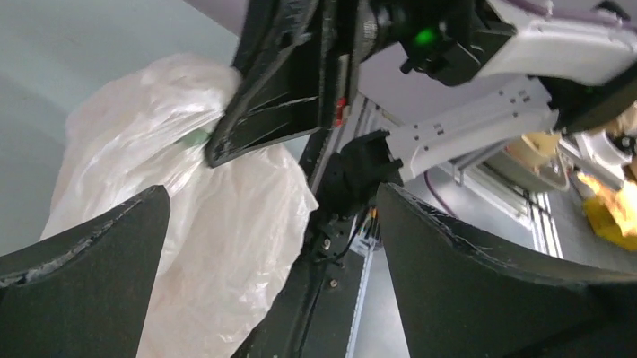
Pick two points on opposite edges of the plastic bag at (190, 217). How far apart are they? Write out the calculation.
Real size ~ 16.6 cm
Endpoints: (92, 96), (266, 312)
Size in the image = sqrt((266 - 92)**2 + (312 - 96)**2) = 277 px
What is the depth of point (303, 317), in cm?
48.6
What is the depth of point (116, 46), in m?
0.61
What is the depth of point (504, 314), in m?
0.07
